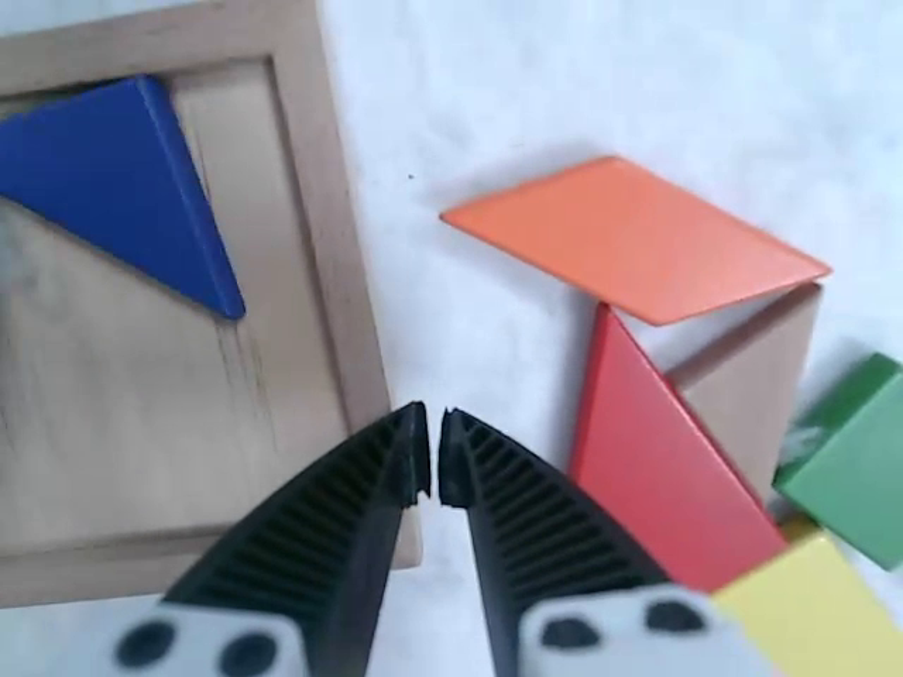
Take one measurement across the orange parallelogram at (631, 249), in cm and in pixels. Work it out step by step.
Physical span ≈ 2.6 cm
Edges: (605, 303), (666, 180)
Apparent span = √((666 - 605)² + (303 - 180)²) = 137 px
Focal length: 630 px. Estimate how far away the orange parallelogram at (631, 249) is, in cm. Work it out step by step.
Depth = focal length · physical span / apparent span = 630 · 2.6 / 137 = 12.0 cm
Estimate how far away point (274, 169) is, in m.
0.129
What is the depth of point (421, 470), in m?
0.124
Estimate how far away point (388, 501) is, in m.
0.108
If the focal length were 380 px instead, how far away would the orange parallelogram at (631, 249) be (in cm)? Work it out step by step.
Depth = focal length · physical span / apparent span = 380 · 2.6 / 137 = 7.2 cm
